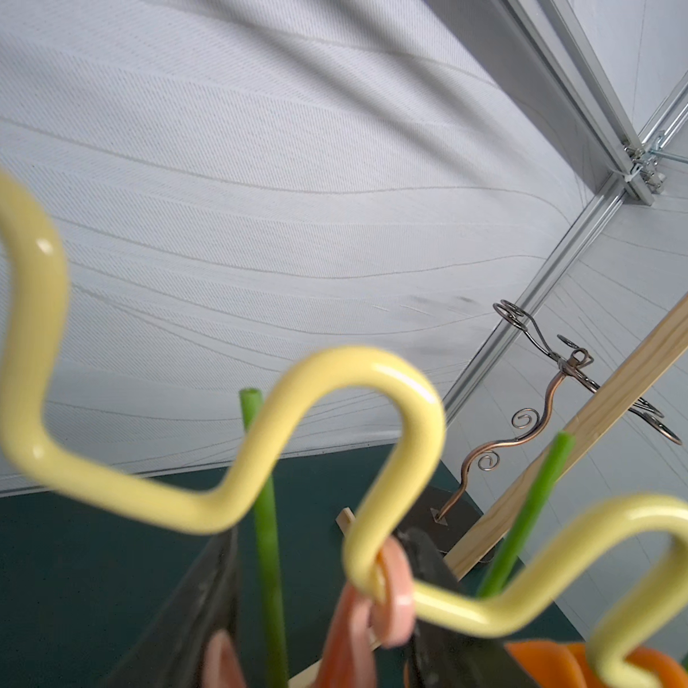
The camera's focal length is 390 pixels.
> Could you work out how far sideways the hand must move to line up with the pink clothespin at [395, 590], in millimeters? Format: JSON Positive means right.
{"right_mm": 13}
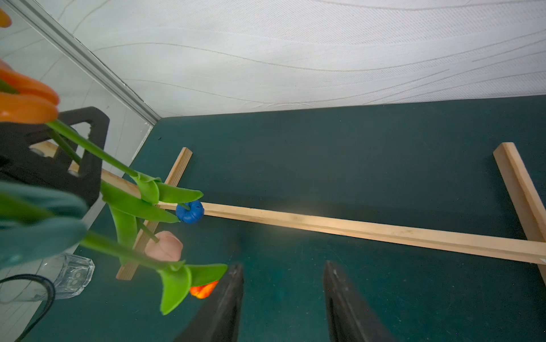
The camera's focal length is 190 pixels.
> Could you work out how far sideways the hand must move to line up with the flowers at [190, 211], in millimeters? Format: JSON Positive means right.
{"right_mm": -139}
